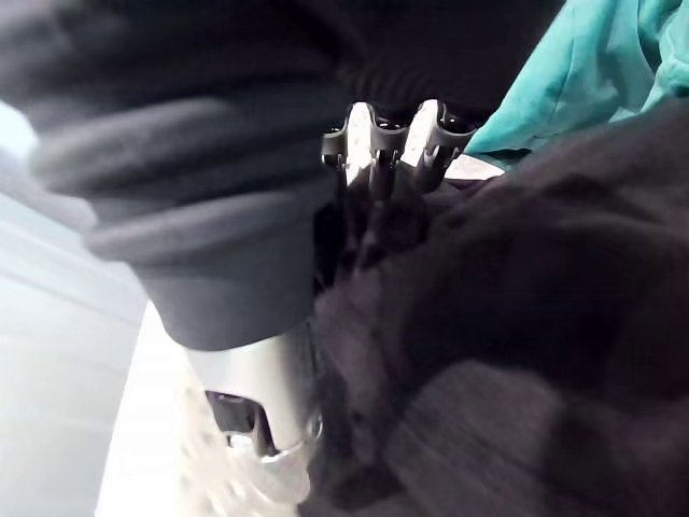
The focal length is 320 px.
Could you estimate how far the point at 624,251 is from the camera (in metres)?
0.11

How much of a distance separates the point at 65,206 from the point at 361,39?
1.143 feet

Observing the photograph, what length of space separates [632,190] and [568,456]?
111 mm

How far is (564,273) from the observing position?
11.6 cm

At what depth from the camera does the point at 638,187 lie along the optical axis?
4.93 inches

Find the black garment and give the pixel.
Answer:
(518,323)

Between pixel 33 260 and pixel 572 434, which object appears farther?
pixel 33 260

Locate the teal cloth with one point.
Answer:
(588, 71)

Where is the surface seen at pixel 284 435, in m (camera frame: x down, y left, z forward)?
(0.037, 0.012, 0.073)

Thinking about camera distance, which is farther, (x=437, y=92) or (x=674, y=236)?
(x=674, y=236)

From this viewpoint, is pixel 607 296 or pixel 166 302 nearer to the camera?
pixel 166 302

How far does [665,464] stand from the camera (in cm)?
6.1

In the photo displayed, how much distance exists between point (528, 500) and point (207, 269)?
0.269ft

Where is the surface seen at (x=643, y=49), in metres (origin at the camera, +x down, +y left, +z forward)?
(-0.111, -0.153, 0.158)

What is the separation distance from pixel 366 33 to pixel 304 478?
0.315 ft

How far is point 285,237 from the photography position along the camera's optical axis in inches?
2.14

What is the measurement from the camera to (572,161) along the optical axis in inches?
5.63

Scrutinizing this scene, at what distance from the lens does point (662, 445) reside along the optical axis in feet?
0.21

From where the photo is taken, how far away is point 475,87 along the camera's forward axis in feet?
0.21
